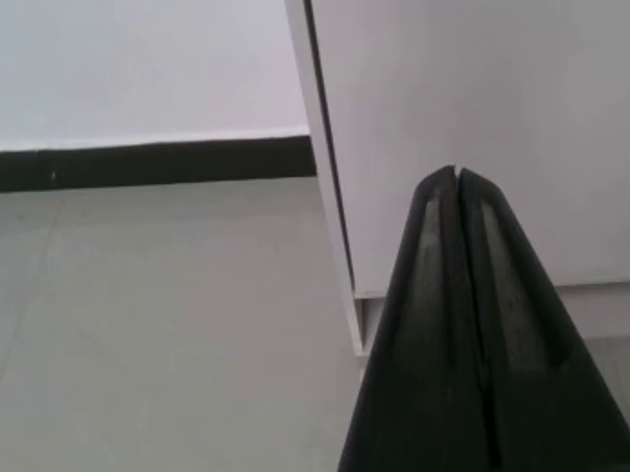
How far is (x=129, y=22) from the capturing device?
54.9 centimetres

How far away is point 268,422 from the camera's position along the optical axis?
0.56 m

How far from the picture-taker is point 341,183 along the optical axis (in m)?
0.36

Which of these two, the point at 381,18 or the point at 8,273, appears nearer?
the point at 381,18

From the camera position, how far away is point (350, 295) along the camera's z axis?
473mm

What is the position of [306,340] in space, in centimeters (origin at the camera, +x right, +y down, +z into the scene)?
(-0.7, 10.3, 59.3)

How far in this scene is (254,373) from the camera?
1.910 feet

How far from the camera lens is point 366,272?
0.45 meters

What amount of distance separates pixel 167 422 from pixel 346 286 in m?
0.23

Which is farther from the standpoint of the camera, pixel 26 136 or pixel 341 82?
pixel 26 136

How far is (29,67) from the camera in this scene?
1.946ft

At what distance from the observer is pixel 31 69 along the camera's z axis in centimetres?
59.5

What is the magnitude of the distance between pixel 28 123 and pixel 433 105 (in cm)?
49.0

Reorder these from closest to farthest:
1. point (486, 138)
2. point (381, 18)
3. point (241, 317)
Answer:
point (381, 18) → point (486, 138) → point (241, 317)

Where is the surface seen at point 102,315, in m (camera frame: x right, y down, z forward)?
(-0.211, 0.079, 0.633)

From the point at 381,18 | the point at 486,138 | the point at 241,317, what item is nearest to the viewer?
the point at 381,18

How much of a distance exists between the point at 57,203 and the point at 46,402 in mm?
229

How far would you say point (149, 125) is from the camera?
64.2cm

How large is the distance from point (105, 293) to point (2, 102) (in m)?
0.21

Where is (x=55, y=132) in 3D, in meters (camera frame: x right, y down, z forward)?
(-0.266, -0.108, 0.653)

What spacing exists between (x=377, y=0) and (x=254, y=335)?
406 millimetres

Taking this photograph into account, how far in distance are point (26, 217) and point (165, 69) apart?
0.25 meters

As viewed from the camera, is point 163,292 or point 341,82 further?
point 163,292
